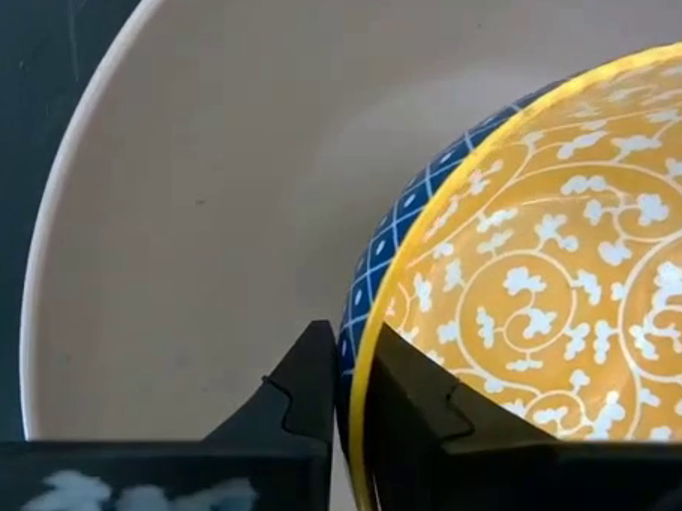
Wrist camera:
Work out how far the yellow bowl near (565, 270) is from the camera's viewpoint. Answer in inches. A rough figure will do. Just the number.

5

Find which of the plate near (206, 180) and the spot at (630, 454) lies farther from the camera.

plate near (206, 180)

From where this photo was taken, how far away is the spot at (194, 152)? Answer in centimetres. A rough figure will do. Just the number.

13

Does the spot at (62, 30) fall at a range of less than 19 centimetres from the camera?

Yep.

